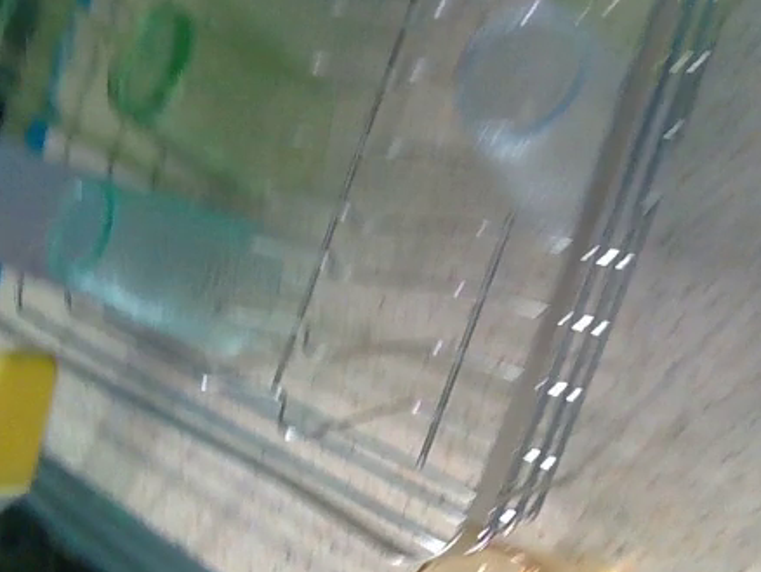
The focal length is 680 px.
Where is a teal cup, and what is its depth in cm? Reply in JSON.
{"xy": [157, 256], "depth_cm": 32.2}
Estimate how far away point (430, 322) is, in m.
0.363
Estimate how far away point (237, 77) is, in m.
0.337
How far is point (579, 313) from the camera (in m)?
0.208
